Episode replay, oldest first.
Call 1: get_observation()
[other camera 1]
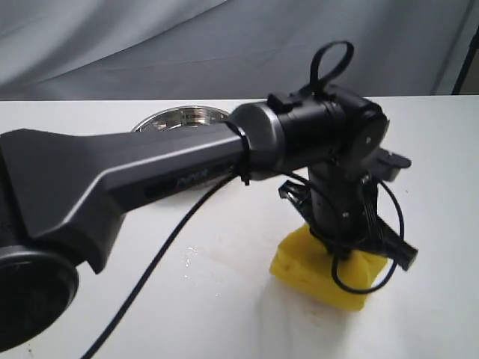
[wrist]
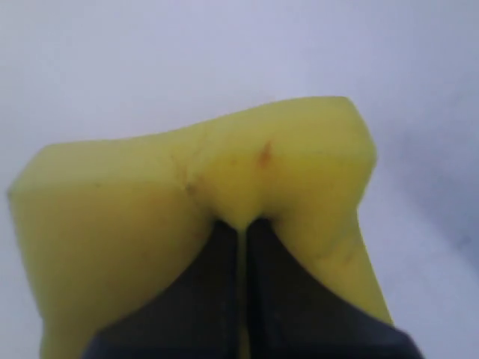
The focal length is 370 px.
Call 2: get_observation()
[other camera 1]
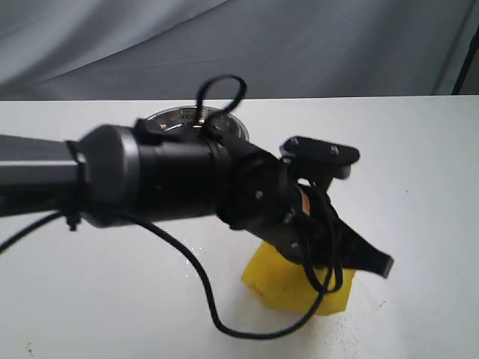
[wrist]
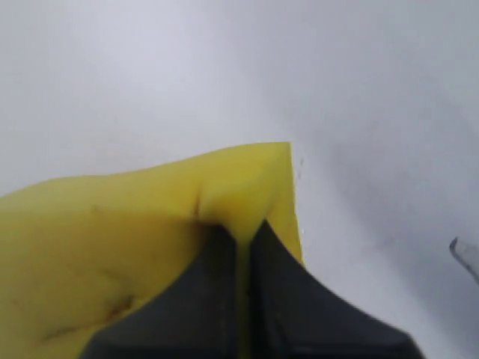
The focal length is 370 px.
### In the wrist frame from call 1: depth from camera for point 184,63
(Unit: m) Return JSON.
{"estimate_m": 0.170}

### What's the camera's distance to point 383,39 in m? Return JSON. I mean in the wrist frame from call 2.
{"estimate_m": 0.267}

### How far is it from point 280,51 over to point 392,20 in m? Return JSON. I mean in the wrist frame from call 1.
{"estimate_m": 0.055}

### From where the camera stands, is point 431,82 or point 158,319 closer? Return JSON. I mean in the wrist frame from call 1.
{"estimate": "point 158,319"}

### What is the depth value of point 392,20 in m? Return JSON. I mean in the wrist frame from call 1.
{"estimate_m": 0.175}

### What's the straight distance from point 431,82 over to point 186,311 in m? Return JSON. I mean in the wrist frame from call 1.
{"estimate_m": 0.169}

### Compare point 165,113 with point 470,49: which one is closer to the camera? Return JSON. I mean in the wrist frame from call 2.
{"estimate": "point 165,113"}

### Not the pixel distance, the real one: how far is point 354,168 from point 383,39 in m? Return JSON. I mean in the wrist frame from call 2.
{"estimate_m": 0.098}

